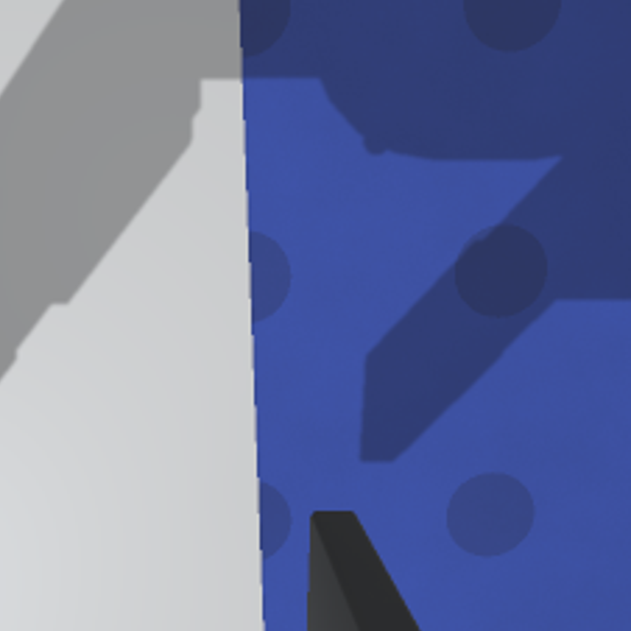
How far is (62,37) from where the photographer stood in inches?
5.22

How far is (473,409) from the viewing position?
16.3 cm

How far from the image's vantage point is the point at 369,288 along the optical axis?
0.15 m

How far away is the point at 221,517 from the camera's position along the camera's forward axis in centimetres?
15.4

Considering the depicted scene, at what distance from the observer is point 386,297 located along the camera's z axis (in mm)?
155

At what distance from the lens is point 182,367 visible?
0.15 m
